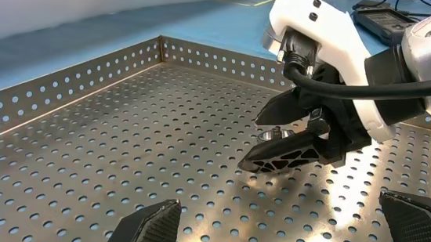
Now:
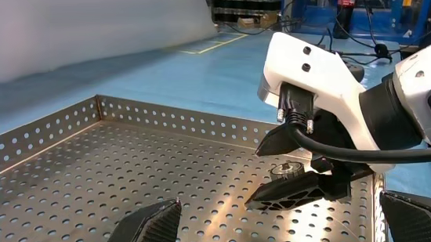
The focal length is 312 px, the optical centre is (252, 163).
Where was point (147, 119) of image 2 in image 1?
[207, 63]
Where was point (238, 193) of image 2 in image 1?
hidden
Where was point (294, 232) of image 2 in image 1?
[351, 178]
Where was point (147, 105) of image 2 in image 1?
[209, 48]
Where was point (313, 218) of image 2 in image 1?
[372, 167]
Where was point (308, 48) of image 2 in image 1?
moved
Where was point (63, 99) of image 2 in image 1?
[125, 40]
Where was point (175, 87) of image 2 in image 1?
[232, 37]
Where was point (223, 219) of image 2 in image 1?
hidden
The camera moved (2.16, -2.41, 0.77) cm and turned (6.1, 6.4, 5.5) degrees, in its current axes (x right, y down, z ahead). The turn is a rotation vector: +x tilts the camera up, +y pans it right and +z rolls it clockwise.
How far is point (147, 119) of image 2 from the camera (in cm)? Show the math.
Match in image 1: (207, 63)
Lens distortion: small
With the camera's turn undone = (207, 63) rotated by (-6.1, -6.4, -5.5) degrees = (165, 103)
Disparity in x = 165 - 147 = 18 px
Pixels from centre = 165 - 252 = -87 px
Depth = (focal length · move right - pixels from centre · move ahead) / disparity = (312 · 2.16 - (-87) · 0.77) / 18 = (673.92 - (-66.99)) / 18 = 740.91 / 18 = 41.2 cm
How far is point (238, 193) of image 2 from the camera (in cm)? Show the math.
Match in image 1: hidden, so can't triangulate
Depth by eye ≈ 30.5 cm
